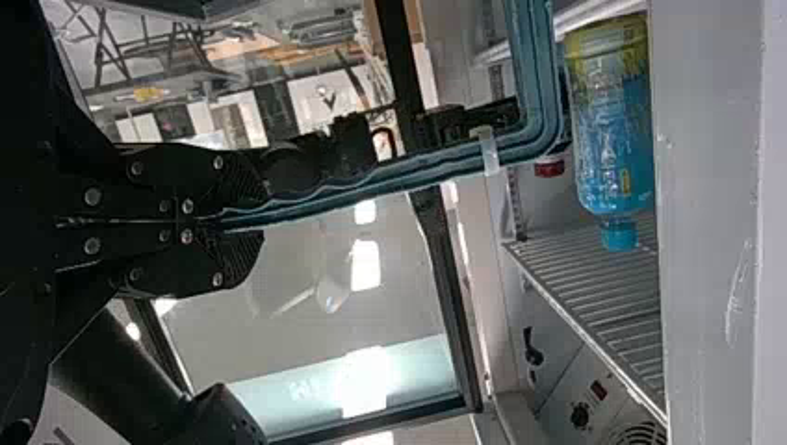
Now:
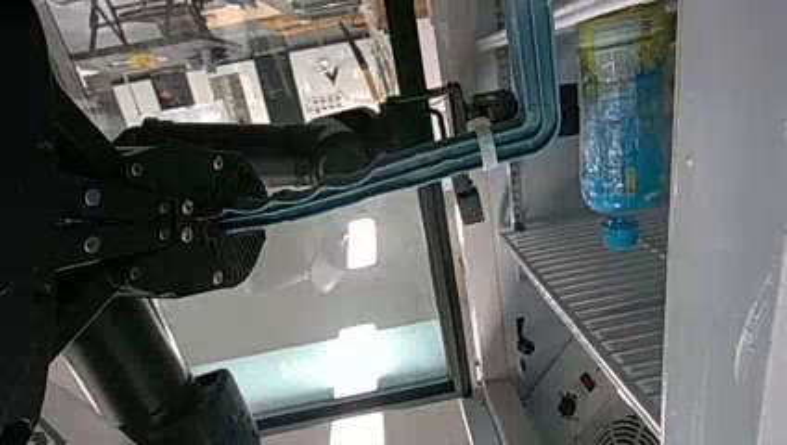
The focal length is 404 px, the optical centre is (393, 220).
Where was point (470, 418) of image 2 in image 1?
[482, 433]
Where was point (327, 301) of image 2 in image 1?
[333, 321]
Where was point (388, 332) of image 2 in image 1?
[396, 349]
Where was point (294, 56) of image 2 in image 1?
[292, 85]
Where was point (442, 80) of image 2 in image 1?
[439, 99]
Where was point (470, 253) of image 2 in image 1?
[474, 265]
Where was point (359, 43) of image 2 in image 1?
[355, 70]
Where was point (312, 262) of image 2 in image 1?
[317, 283]
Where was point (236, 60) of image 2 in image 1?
[236, 90]
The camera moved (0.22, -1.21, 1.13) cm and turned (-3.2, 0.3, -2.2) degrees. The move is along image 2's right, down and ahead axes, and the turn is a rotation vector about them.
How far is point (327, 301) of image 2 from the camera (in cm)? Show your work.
Same point in image 1: (333, 321)
Lens distortion: small
Without the rotation = (333, 321) rotated by (3.2, -0.3, 2.2) degrees = (328, 295)
Shift in y = 295 - 301 = -6 px, too small to triangulate
Depth by eye ≈ 73.3 cm
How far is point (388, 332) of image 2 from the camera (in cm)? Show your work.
Same point in image 1: (396, 349)
Lens distortion: small
Without the rotation = (396, 349) rotated by (3.2, -0.3, 2.2) degrees = (389, 325)
Shift in y = 325 - 332 = -7 px, too small to triangulate
Depth by eye ≈ 75.6 cm
